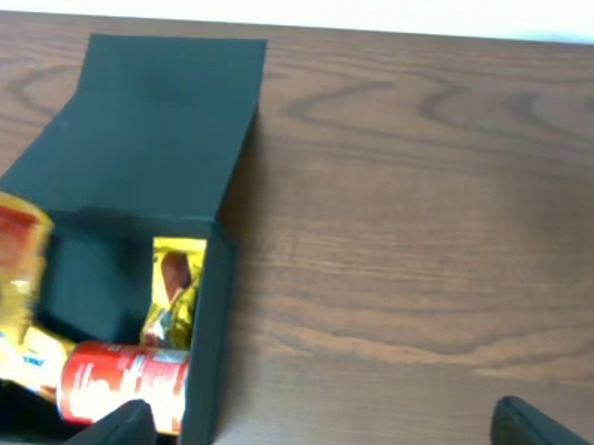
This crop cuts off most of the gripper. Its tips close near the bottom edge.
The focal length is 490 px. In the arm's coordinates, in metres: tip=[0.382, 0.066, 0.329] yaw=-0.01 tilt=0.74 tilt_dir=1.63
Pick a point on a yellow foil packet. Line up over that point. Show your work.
Yellow foil packet: at (179, 253)
Going straight down, the gripper lands at: (340, 417)
Offset right in the image ≈ -0.143 m
Offset up in the image ≈ 0.141 m
Image right, in the arm's axes = (cos(yaw), sin(yaw)) = (cos(-0.01), sin(-0.01)) = (1.000, -0.010)
Image up, in the arm's axes = (-sin(yaw), cos(yaw)) = (0.010, 1.000)
Move = offset right × image right + offset up × image up = -0.143 × (1.000, -0.010) + 0.141 × (0.010, 1.000) = (-0.142, 0.142) m
Goal = tip + move = (0.382, 0.066) + (-0.142, 0.142) = (0.240, 0.208) m
Length of the move = √((-0.142)² + 0.142²) = 0.201 m
Already lined up (within 0.02 m)? 0.201 ≥ 0.02, so no
